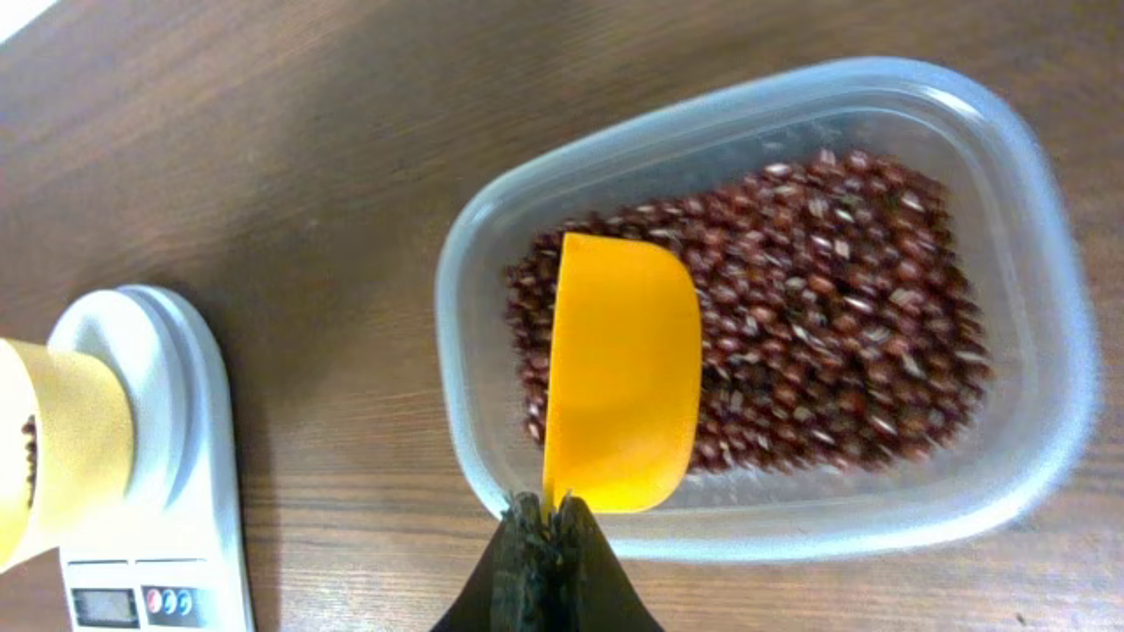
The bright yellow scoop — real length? 56 mm.
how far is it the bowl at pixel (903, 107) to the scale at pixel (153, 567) 411 mm.
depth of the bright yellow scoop 111 mm.
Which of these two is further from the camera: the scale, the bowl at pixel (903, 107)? The scale.
